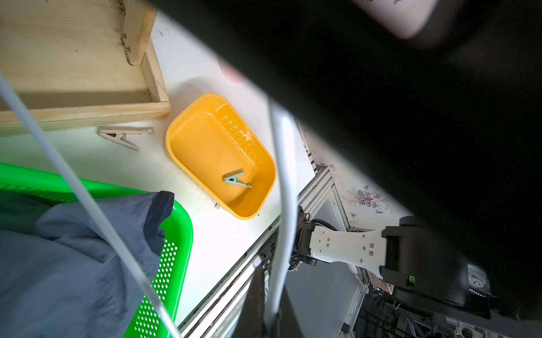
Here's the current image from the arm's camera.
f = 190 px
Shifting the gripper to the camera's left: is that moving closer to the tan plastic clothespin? yes
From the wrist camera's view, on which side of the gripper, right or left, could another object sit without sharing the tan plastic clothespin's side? right
